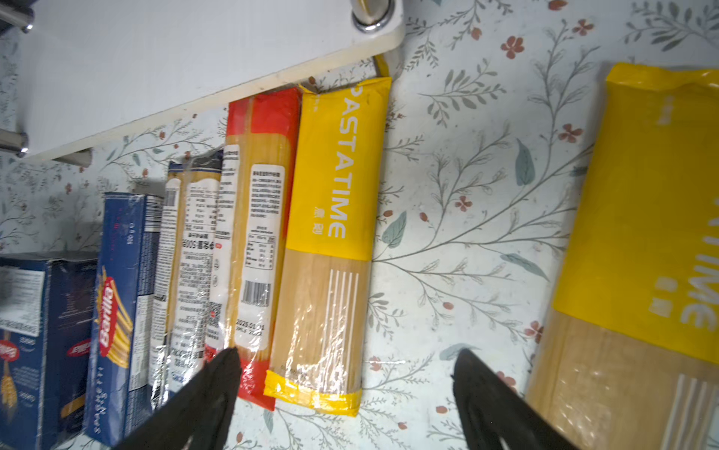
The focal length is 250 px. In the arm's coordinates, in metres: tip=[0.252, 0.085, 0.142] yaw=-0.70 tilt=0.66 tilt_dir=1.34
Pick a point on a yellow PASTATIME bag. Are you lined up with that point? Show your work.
Yellow PASTATIME bag: at (640, 274)
Going straight down, the gripper lands at: (394, 297)
Gap right in the image ≈ 0.153 m
Gap up in the image ≈ 0.025 m
Image right, in the arm's axes = (cos(yaw), sin(yaw)) = (cos(-0.70), sin(-0.70)) = (0.765, -0.644)
Image up, in the arm's axes = (-sin(yaw), cos(yaw)) = (0.644, 0.765)
Move = gap right × image right + gap up × image up = 0.153 × (0.765, -0.644) + 0.025 × (0.644, 0.765) = (0.133, -0.079) m
Goal = tip + move = (0.252, 0.085) + (0.133, -0.079) = (0.385, 0.006) m
Length of the move = √(0.133² + (-0.079)²) = 0.155 m
Lined up (within 0.02 m)? 0.155 ≥ 0.02, so no
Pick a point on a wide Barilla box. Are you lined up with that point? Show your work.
Wide Barilla box: at (118, 410)
Going straight down, the gripper lands at: (394, 297)
Gap right in the image ≈ -0.298 m
Gap up in the image ≈ -0.124 m
Image right, in the arm's axes = (cos(yaw), sin(yaw)) = (cos(-0.70), sin(-0.70)) = (0.765, -0.644)
Image up, in the arm's axes = (-sin(yaw), cos(yaw)) = (0.644, 0.765)
Move = gap right × image right + gap up × image up = -0.298 × (0.765, -0.644) + (-0.124) × (0.644, 0.765) = (-0.308, 0.097) m
Goal = tip + move = (0.252, 0.085) + (-0.308, 0.097) = (-0.056, 0.182) m
Length of the move = √((-0.308)² + 0.097²) = 0.323 m
Lined up (within 0.02 m)? 0.323 ≥ 0.02, so no
